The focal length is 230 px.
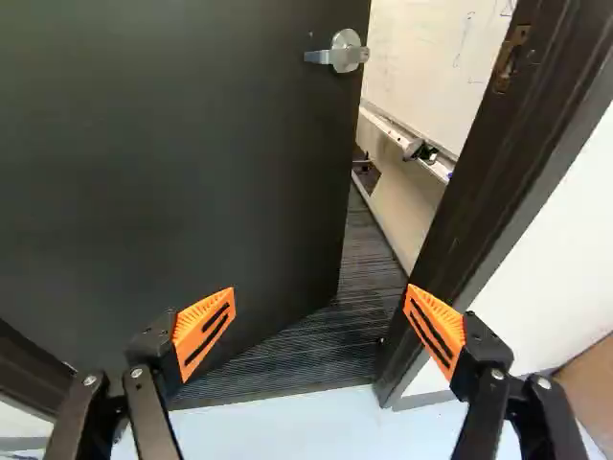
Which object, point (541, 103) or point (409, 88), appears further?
point (409, 88)

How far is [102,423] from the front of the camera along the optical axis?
9.7 cm

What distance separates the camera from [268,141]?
21.14 inches

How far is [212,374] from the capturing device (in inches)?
33.46

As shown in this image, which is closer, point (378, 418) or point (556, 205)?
point (556, 205)

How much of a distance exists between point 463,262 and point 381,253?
3.517 ft

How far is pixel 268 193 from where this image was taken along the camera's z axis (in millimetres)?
614

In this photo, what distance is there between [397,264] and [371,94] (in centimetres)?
109.6

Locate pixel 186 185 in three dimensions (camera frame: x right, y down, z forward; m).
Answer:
(-0.270, -0.112, 0.475)

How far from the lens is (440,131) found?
34.07 inches

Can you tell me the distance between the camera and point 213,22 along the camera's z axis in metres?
0.367

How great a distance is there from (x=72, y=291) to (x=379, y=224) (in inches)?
61.33

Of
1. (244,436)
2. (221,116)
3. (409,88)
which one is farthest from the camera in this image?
(409,88)

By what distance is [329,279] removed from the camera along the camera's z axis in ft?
3.331

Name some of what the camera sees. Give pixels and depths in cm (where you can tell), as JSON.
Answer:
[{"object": "ledge", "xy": [406, 140]}, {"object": "whiteboard", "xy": [437, 66], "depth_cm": 84.7}, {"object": "lever handle", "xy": [343, 50], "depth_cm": 46.8}]

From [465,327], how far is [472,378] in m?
0.025

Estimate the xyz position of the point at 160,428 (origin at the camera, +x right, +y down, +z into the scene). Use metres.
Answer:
(-0.057, 0.069, 0.081)

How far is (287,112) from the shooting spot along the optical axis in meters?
0.528
